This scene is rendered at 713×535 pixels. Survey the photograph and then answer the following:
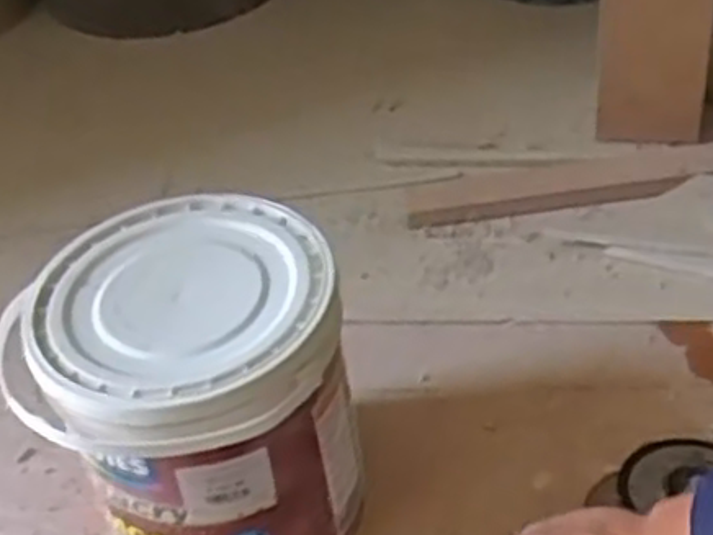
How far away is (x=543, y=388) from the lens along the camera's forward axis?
2.577 ft

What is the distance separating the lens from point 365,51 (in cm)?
123.3

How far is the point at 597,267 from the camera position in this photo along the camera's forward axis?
88.3cm

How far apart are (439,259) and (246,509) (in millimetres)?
377

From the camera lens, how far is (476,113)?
3.547ft

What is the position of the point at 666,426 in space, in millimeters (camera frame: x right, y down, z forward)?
(222, 114, 745)

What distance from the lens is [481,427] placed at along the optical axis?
76.0 centimetres

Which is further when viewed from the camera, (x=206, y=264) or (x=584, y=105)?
(x=584, y=105)

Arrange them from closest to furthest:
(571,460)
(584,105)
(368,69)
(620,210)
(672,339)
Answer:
(571,460)
(672,339)
(620,210)
(584,105)
(368,69)

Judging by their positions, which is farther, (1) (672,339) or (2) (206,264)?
(1) (672,339)

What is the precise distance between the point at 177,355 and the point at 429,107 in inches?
23.71

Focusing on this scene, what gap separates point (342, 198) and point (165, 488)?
0.458 m

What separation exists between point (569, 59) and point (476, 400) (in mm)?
547

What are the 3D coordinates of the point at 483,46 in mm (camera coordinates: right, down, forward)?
(147, -256, 1220)

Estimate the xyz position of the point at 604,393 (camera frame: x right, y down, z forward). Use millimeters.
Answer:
(184, 93, 775)

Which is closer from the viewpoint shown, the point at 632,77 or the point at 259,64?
the point at 632,77

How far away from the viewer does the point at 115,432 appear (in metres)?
0.545

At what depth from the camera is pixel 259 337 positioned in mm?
570

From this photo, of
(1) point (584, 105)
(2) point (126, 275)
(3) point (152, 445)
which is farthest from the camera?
(1) point (584, 105)

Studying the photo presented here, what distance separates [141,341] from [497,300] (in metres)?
0.371

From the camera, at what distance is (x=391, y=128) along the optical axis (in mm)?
1081

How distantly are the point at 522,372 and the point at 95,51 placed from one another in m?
0.726

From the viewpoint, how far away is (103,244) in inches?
25.27
